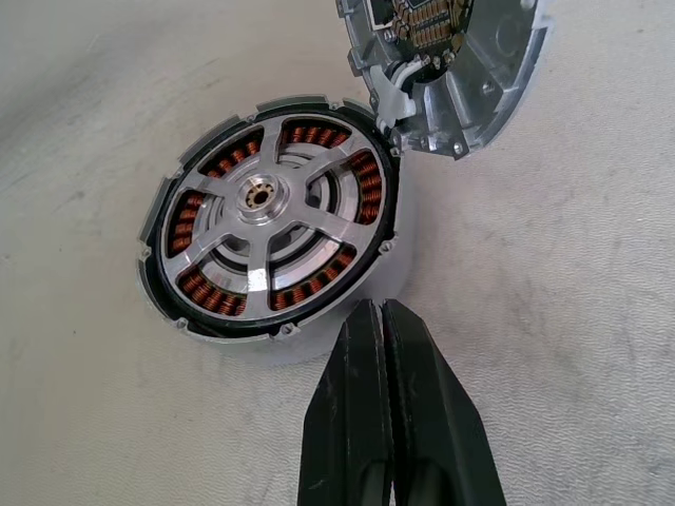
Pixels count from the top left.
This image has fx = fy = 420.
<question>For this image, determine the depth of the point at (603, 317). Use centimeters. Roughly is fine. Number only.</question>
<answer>11</answer>
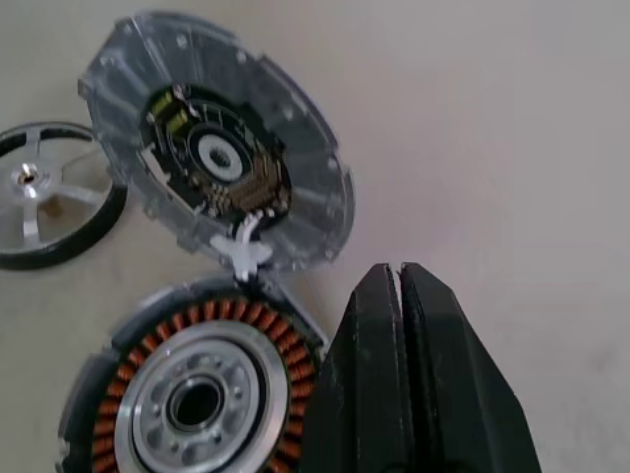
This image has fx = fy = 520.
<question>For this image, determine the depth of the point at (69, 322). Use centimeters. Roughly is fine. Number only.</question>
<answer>23</answer>
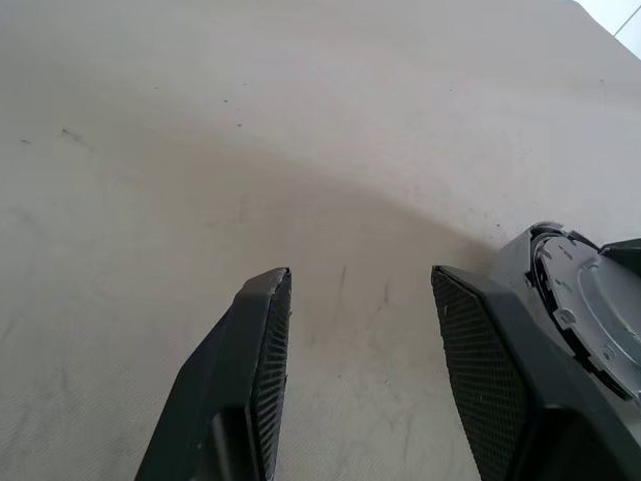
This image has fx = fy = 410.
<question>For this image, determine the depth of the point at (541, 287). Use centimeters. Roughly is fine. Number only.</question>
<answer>17</answer>
